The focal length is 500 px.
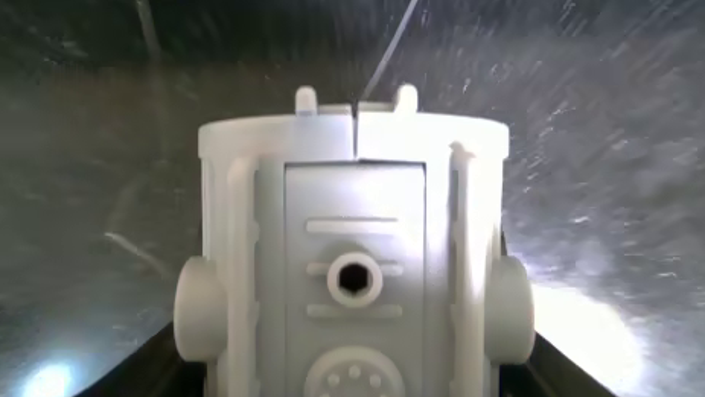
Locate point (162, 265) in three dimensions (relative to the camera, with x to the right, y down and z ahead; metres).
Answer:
(-0.062, 0.022, 0.158)

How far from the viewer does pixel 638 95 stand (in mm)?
159

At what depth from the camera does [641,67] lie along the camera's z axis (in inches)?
6.24

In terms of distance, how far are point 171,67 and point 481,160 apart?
12.2cm

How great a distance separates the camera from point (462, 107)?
0.157 m

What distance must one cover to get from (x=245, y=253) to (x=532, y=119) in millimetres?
124

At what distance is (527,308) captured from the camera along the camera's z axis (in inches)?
2.51

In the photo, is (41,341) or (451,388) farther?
(41,341)

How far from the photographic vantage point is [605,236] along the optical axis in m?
0.162

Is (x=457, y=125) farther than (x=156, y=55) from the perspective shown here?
No

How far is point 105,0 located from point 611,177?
6.72 inches

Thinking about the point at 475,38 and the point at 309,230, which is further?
the point at 475,38

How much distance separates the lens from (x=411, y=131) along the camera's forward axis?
2.47 inches

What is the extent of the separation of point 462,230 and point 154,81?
0.127m

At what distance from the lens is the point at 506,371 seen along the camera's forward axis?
0.068 metres

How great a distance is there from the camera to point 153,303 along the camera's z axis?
15.9cm

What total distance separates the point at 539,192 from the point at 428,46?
0.191 feet

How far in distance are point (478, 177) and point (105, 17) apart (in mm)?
141

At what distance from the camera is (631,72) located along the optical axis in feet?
0.520

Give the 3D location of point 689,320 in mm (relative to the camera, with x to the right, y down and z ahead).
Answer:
(107, 39, 165)

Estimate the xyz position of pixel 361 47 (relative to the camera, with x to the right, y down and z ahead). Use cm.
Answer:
(0.3, -4.8, 15.5)
